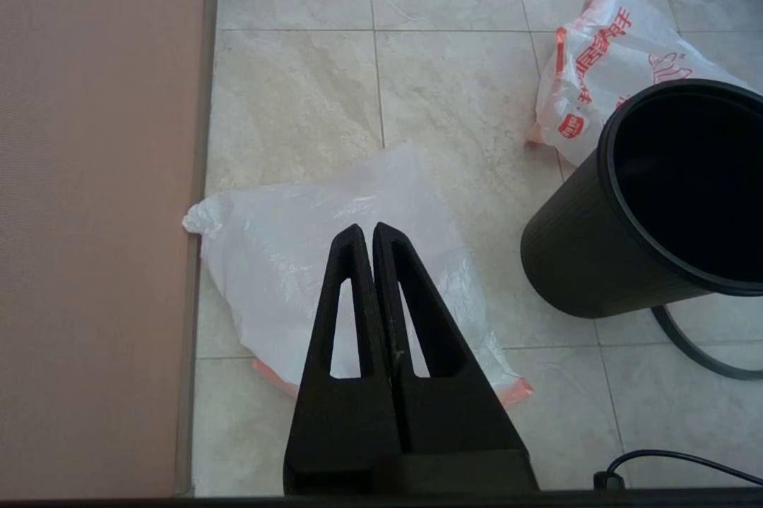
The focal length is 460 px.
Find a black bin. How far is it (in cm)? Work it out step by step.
Location: (630, 258)
Edge pixels: (650, 87), (650, 306)
Size in pixels = 306 - 87 = 219 px
Physical size ≈ 25.1 cm
Depth = focal length × physical size / size in pixels = 460 × 25.1 / 219 = 52.7 cm
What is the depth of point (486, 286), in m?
0.725
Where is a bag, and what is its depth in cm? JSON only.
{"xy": [621, 53], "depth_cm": 68.4}
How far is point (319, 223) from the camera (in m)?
0.611
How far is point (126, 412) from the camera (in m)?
0.450
